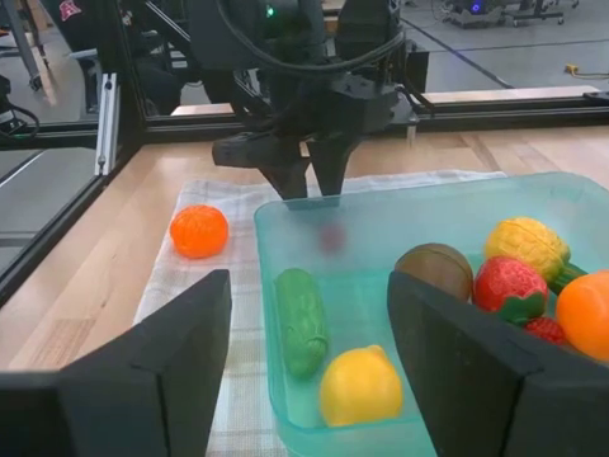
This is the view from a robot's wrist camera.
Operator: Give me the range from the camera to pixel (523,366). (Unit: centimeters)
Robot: Somewhere near 6.3 centimeters.
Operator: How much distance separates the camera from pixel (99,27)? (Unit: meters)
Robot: 0.530 meters, roughly.
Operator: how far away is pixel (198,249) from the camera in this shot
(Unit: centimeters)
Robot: 35.8 centimeters from the camera.
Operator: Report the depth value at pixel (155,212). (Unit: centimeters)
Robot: Close to 45.1 centimeters.
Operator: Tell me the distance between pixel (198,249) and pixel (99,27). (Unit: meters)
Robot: Around 0.384 meters.
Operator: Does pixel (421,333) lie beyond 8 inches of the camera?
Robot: no
